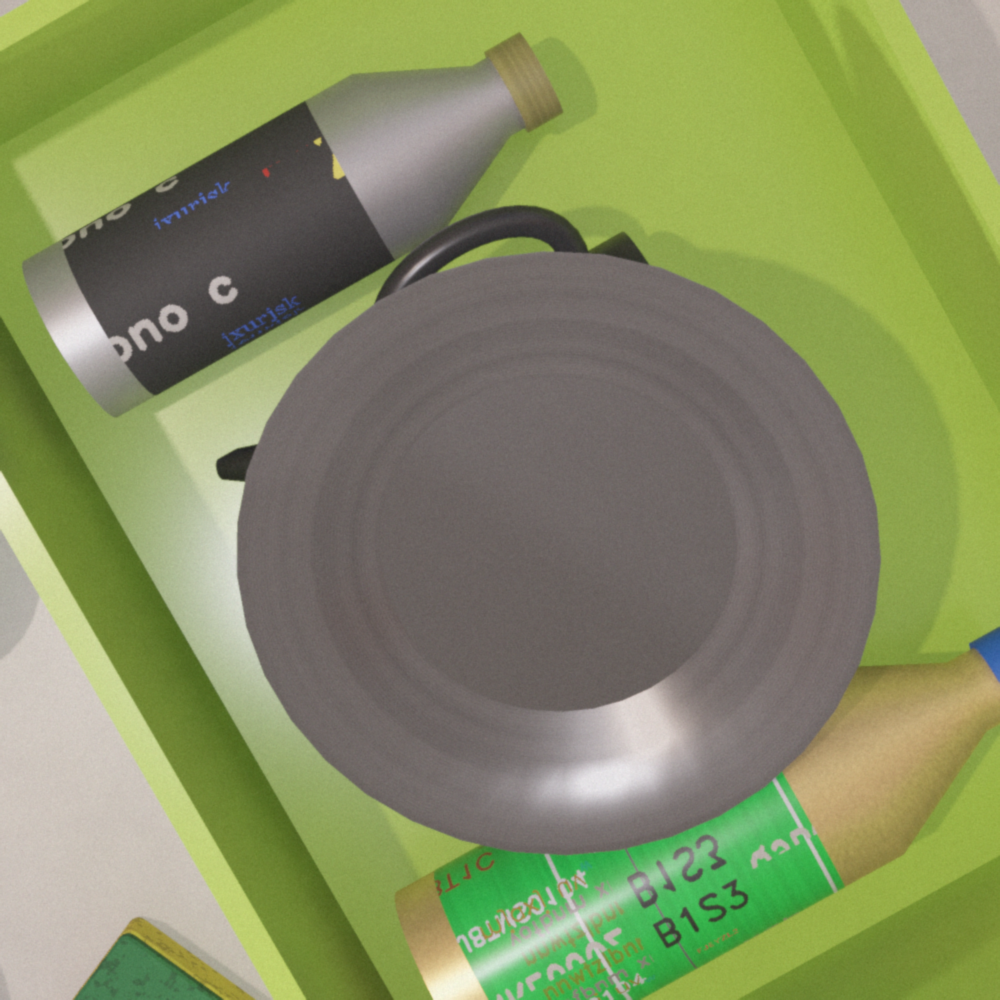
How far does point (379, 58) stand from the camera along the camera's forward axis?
72.4 centimetres

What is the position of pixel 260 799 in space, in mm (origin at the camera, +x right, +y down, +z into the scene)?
(-80, 100, 713)

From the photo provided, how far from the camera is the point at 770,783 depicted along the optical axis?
2.209ft

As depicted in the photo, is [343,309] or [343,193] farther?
[343,309]

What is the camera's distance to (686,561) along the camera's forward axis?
0.651 m

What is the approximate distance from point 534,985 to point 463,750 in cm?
7.9

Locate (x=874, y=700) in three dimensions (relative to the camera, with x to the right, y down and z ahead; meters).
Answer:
(0.120, 0.064, 0.684)

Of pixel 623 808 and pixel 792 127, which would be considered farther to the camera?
pixel 792 127

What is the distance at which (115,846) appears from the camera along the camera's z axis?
745 mm

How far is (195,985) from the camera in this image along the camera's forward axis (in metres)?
0.721

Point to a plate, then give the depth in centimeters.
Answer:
(558, 553), 65.2 centimeters

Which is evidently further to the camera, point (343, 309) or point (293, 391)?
point (343, 309)

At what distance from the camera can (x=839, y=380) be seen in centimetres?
73.1

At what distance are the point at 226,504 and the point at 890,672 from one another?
232mm

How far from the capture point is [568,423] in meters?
0.638

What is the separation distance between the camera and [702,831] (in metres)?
0.673

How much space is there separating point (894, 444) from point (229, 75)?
261 millimetres

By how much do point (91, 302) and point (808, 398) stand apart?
0.745ft
